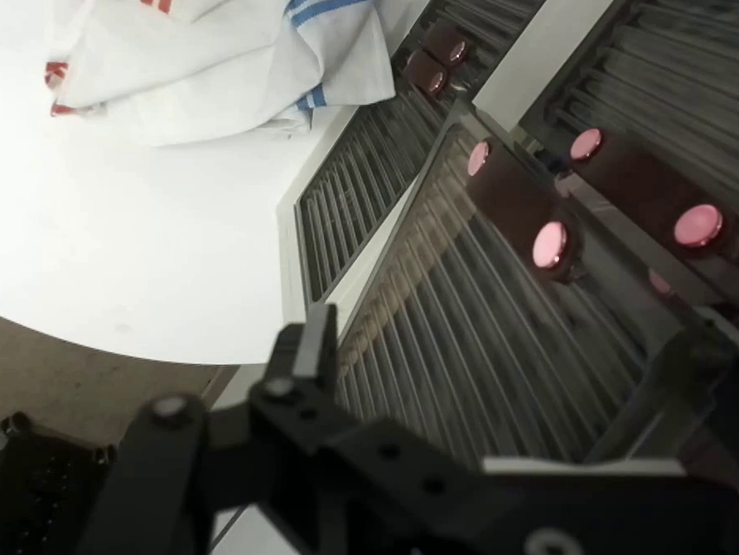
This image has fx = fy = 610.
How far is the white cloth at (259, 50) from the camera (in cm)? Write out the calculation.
Actual size ~ 28.3 cm
Edge pixels: (50, 61), (385, 44)
Size in pixels = sqrt((385 - 50)**2 + (61 - 44)**2) = 335 px
Distance = focal length * actual size / size in pixels = 610 * 28.3 / 335 = 51.5 cm
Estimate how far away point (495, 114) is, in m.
0.331
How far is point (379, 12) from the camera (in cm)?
55.9
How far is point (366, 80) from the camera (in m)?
0.506
